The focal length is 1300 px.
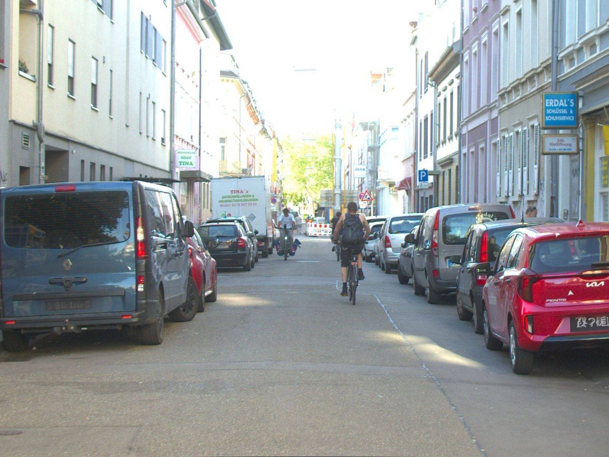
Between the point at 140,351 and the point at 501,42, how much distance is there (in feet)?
102

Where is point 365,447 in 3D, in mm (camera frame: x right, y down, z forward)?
(403, 1427, 8573)

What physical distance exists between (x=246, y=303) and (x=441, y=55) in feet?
145

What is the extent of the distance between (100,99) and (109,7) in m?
2.97

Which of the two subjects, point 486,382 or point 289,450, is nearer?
point 289,450

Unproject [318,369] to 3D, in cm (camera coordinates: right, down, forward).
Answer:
(13, 137, 1272)

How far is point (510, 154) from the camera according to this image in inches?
1590

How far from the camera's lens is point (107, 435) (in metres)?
8.79

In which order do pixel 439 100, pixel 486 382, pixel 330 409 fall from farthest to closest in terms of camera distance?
pixel 439 100 → pixel 486 382 → pixel 330 409

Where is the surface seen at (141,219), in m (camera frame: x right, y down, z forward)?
(-1.85, -0.10, 14.72)

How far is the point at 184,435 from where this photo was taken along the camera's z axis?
8852 mm

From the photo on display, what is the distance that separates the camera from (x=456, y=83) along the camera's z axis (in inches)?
2305

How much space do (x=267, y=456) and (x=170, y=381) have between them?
397 cm

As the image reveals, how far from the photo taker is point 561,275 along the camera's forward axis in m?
12.9

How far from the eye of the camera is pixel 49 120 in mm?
28377

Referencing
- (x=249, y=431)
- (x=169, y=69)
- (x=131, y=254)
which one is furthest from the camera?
(x=169, y=69)

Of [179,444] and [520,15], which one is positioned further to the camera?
[520,15]

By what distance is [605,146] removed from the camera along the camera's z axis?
27.1 meters

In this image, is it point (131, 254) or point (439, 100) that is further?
point (439, 100)

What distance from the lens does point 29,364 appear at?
1374 cm

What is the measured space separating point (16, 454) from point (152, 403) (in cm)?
232

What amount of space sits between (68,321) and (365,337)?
3.94 m

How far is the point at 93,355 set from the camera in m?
14.4
